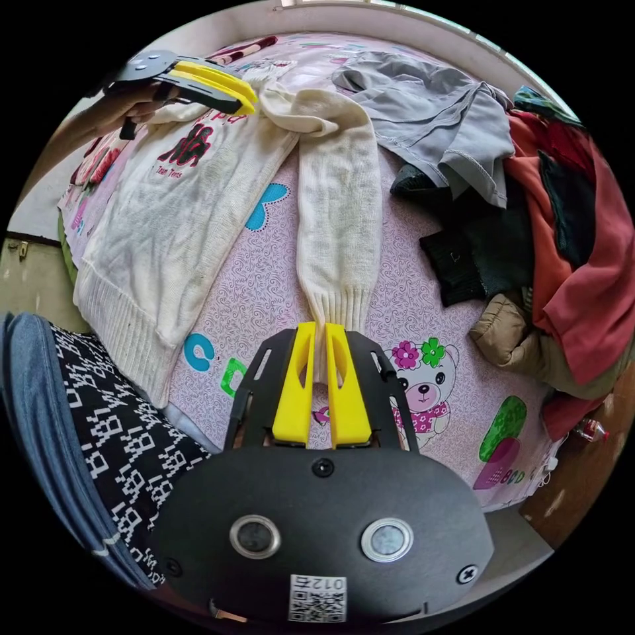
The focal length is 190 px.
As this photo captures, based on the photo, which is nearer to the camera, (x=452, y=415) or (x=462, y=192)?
(x=462, y=192)

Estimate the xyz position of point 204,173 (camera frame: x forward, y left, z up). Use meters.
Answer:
(0.225, 0.202, 0.262)

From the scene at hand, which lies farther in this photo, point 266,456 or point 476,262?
point 476,262

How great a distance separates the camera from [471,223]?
19.5cm

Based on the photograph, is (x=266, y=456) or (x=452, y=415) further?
(x=452, y=415)

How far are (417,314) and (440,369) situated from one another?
90 millimetres

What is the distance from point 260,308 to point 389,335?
6.88 inches

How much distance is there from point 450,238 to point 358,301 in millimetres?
179

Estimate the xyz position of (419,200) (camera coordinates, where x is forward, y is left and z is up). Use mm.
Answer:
(215, -148, 180)

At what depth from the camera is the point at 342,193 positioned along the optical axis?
0.717ft

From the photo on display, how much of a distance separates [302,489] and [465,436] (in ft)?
1.189

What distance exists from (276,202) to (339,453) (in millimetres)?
299

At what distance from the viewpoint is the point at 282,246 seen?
0.781 feet

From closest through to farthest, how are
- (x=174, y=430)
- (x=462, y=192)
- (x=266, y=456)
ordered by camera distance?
(x=266, y=456) → (x=462, y=192) → (x=174, y=430)

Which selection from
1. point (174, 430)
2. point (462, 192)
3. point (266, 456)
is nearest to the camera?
point (266, 456)

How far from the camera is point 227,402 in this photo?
23.2 cm

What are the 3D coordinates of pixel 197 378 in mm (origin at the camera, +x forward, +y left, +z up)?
(236, 182, -84)

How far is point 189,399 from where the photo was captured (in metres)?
0.234

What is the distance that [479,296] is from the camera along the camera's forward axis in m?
0.222

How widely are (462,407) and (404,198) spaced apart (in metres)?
0.345

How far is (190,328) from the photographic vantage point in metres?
0.228

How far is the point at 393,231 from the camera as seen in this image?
0.771 feet

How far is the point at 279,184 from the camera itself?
9.41 inches
